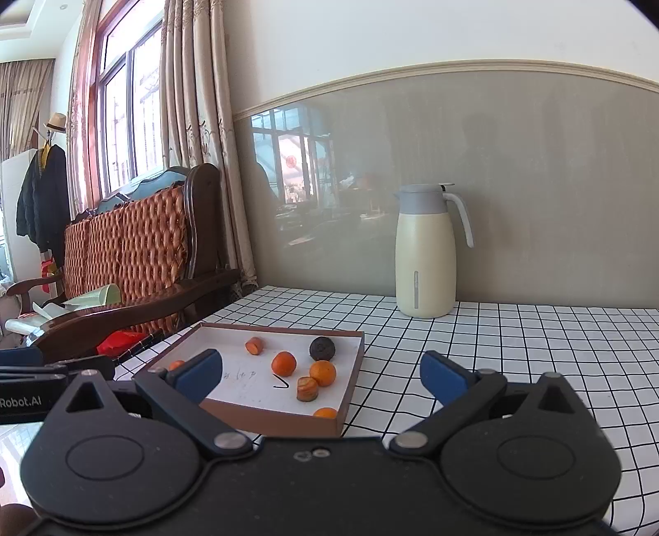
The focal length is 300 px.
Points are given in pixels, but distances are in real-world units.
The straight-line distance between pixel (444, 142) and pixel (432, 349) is 18.0 inches.
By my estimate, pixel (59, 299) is 59.0 inches from the camera.
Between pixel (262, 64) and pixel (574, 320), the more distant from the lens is pixel (262, 64).
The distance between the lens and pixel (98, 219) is 47.6 inches.
